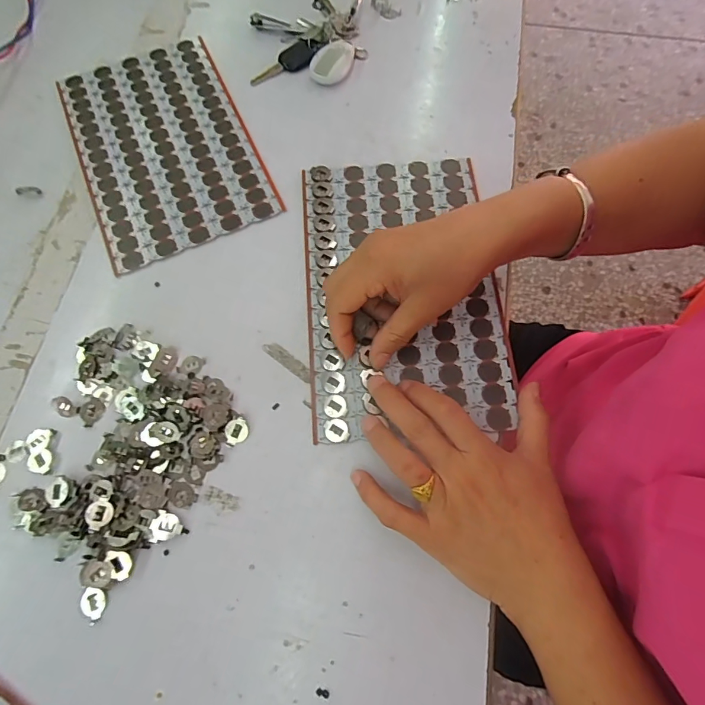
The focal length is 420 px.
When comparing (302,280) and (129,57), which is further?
(129,57)

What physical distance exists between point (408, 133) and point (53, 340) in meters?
0.366

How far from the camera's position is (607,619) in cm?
23.7

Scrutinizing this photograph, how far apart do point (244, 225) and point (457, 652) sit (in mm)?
358

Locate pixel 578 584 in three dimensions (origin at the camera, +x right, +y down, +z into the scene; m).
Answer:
(0.130, 0.133, 0.241)

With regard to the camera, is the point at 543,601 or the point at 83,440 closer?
the point at 543,601

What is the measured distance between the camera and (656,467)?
0.212 m

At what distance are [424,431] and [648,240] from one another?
23.1 cm

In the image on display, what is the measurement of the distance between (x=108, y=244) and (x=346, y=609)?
13.72 inches

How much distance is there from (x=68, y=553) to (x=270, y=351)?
0.195 metres

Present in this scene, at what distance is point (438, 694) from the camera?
10.18 inches

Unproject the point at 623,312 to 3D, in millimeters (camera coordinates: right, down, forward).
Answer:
(749, -110, 1156)

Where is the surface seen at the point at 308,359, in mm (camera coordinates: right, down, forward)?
(-35, 5, 330)

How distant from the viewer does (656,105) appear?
54.88 inches

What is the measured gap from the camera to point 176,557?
282 millimetres

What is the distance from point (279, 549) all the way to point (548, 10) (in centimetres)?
208.0

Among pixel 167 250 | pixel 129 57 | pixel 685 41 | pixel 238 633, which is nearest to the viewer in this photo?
pixel 238 633

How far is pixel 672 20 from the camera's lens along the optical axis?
150.4 cm

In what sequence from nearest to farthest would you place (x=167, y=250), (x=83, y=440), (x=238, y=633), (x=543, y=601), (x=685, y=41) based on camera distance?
(x=543, y=601), (x=238, y=633), (x=83, y=440), (x=167, y=250), (x=685, y=41)

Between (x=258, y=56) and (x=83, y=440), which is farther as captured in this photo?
(x=258, y=56)

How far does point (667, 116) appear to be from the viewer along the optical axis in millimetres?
1391

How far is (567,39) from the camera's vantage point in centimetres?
149.4

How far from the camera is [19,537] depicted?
285mm
